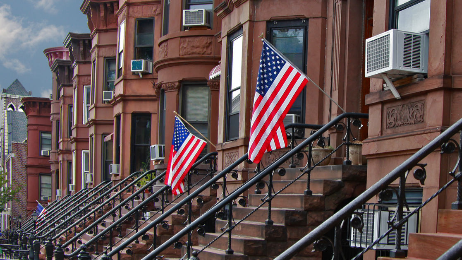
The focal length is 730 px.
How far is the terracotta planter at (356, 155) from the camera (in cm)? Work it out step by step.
Edge pixels: (357, 143), (357, 165)
True span ≈ 30.6 cm
Apparent span = 165 − 143 = 22 px
Depth = focal length × true span / apparent span = 730 × 30.6 / 22 = 1015.4 cm
